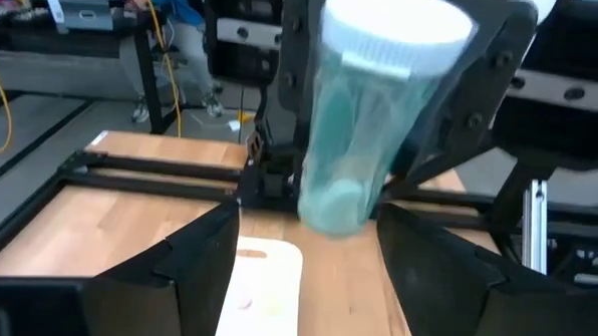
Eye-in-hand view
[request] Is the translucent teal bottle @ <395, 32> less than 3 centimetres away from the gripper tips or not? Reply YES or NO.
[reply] NO
